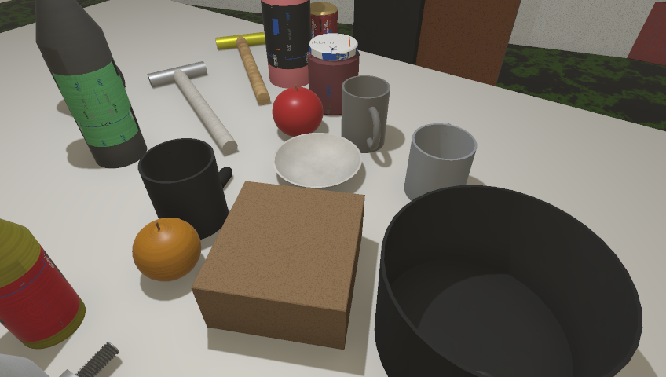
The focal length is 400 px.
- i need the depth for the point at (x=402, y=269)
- roughly 45.1 centimetres
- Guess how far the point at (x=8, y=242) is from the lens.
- roughly 33.0 centimetres
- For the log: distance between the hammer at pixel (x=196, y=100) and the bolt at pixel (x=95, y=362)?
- roughly 46.1 centimetres
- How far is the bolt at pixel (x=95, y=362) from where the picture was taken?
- roughly 36.4 centimetres
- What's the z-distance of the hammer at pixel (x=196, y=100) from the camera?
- roughly 70.3 centimetres
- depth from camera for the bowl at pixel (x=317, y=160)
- roughly 61.2 centimetres
